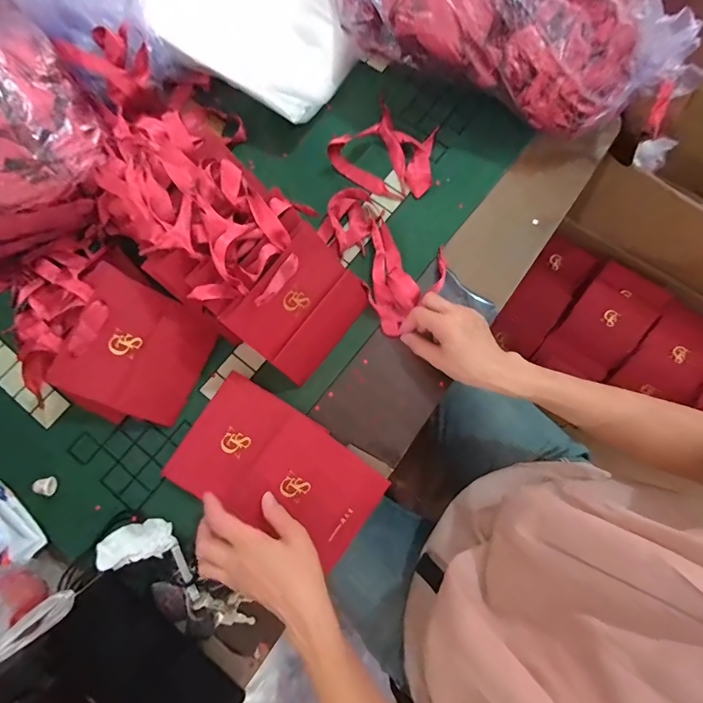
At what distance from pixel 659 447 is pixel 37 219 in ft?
2.33

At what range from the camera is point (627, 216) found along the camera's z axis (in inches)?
28.46

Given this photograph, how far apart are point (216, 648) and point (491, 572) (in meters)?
0.30

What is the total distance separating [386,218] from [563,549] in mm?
420

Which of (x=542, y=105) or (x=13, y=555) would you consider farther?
(x=542, y=105)

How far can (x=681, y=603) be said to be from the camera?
0.22 meters

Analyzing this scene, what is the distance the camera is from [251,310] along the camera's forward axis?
0.41 metres

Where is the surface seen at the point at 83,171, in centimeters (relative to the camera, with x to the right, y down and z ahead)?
(-30.9, -20.7, 46.0)

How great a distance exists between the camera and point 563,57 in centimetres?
44.7

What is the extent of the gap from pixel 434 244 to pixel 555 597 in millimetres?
402

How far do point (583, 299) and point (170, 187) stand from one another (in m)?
0.76

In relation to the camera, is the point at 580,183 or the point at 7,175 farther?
the point at 580,183

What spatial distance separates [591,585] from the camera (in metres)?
0.28

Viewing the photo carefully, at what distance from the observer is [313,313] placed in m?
0.46

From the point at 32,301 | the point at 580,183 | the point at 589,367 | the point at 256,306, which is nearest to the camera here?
the point at 256,306

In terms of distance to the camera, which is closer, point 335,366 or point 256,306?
point 256,306

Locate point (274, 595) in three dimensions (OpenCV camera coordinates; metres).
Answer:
(-0.070, 0.223, 0.364)

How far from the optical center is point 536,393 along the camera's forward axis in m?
0.42

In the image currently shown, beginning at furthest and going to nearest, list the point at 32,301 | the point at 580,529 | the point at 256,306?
1. the point at 32,301
2. the point at 256,306
3. the point at 580,529

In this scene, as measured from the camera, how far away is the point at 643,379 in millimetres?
800

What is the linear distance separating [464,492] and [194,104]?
648 millimetres

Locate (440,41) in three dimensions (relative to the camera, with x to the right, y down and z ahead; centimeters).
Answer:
(10.2, -35.7, 45.9)

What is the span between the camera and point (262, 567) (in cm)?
37.2
